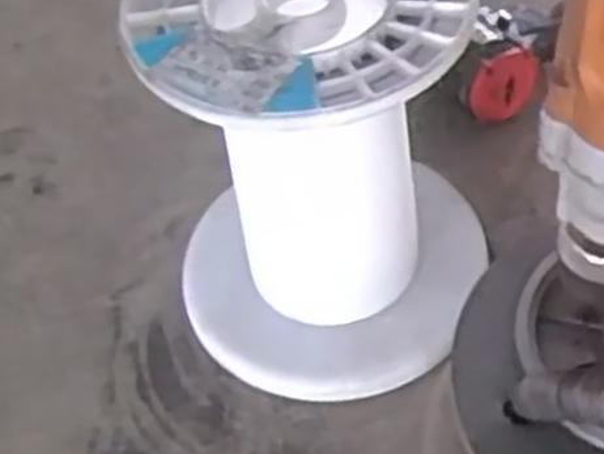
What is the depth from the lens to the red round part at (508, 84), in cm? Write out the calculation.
Edge pixels: (503, 50), (503, 121)
Real size across the view ≈ 5.0 cm
Size in the image = 121 - 50 = 71 px
Focal length ≈ 1040 px
Depth = focal length * real size / size in the image = 1040 * 5.0 / 71 = 73.2 cm
